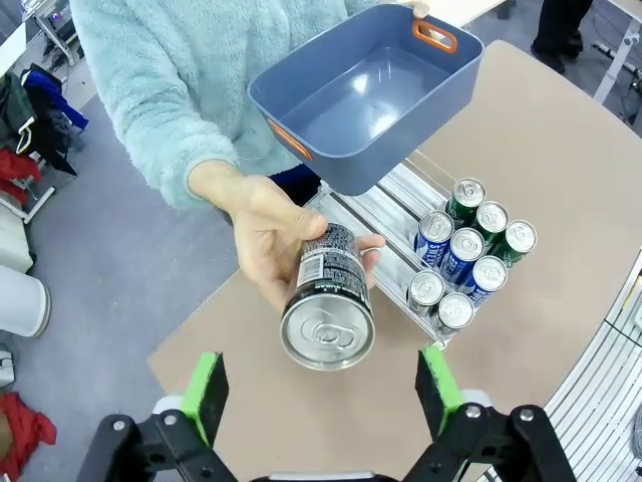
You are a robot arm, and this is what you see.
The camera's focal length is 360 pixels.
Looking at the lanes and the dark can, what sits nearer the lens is the dark can.
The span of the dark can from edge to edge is 48 millimeters.
